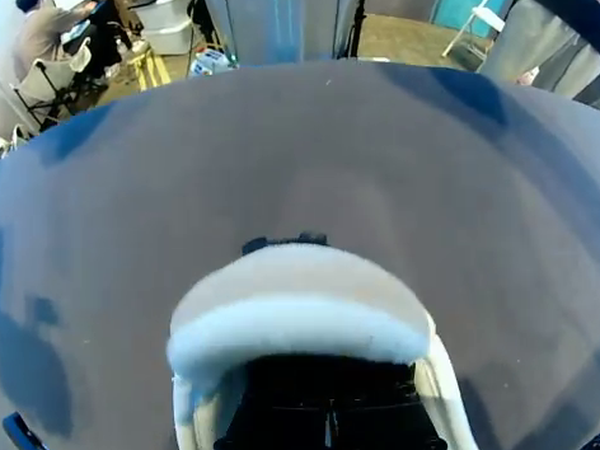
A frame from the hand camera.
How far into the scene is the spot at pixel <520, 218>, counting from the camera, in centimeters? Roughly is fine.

16 cm, roughly.

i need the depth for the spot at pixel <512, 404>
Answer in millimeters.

Around 110 mm.

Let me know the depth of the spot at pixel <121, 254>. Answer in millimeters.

That's 162 mm.

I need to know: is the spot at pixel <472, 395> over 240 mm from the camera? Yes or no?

No

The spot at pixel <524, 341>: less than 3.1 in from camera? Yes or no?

No

